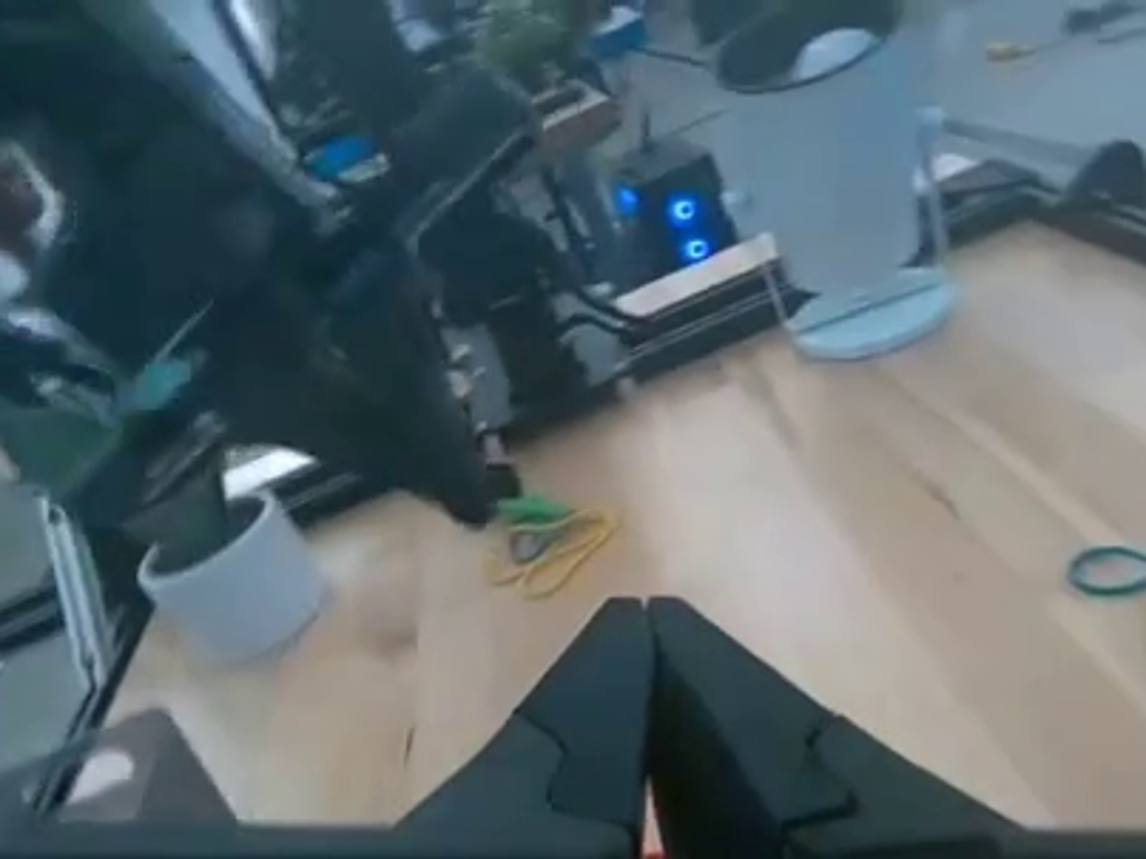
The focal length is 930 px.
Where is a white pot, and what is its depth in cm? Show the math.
Location: (243, 598)
Opposite edges: (173, 622), (309, 550)
Apparent size = √((309 − 173)² + (622 − 550)²) = 154 px
True size ≈ 9.3 cm
Distance from the camera = focal length × true size / apparent size = 930 × 9.3 / 154 = 56.2 cm
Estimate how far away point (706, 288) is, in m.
0.722
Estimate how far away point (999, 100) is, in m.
3.492
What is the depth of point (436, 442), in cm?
28.3
